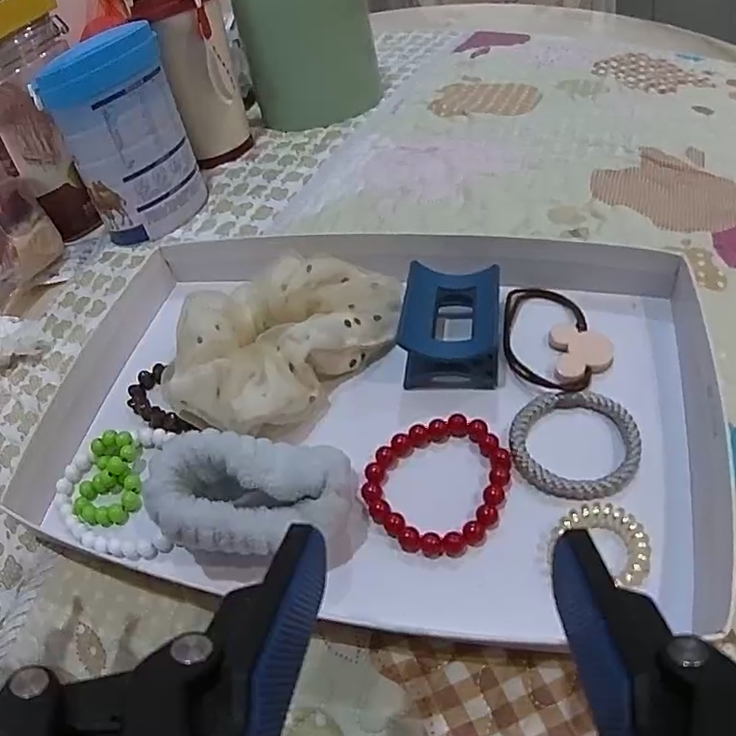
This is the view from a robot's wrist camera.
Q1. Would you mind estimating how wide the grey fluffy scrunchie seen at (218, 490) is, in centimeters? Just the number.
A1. 4.5

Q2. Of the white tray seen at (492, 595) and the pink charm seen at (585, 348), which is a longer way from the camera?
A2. pink charm

